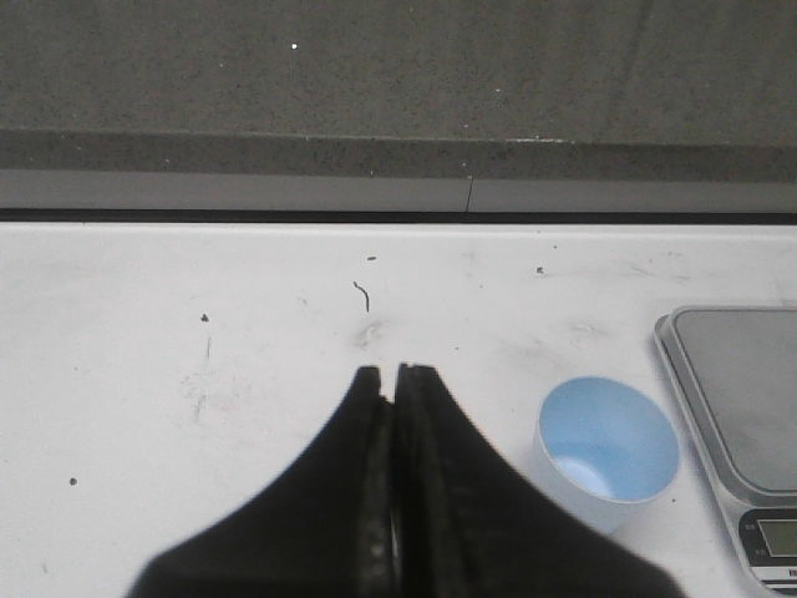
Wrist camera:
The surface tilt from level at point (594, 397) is 82°.
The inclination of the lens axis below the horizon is 48°.
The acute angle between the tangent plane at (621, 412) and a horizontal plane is 82°.
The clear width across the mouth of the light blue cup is 7.0 cm.
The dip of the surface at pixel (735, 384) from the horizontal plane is 4°.
